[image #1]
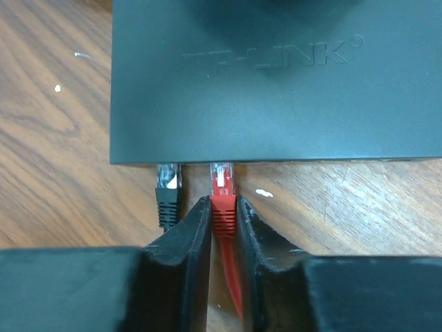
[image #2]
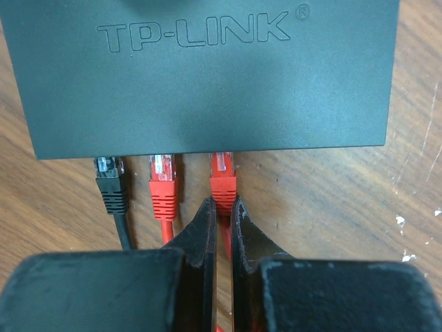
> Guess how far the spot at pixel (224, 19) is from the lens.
Around 10.3 cm
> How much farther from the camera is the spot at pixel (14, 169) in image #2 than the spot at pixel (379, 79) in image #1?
3.7 cm
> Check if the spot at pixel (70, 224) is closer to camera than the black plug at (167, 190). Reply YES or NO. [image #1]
NO
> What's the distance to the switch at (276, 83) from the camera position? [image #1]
Around 12.8 cm
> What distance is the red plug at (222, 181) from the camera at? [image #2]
Around 13.3 cm
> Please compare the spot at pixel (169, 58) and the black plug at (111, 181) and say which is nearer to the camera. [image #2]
The spot at pixel (169, 58)
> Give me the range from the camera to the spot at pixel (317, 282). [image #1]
Around 3.2 cm
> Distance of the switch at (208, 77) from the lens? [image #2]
Around 10.8 cm
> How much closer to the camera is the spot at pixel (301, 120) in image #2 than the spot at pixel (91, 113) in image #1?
6.1 cm
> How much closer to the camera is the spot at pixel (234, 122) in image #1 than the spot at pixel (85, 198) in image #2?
2.8 cm
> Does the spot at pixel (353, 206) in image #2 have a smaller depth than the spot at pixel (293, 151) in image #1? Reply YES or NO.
NO
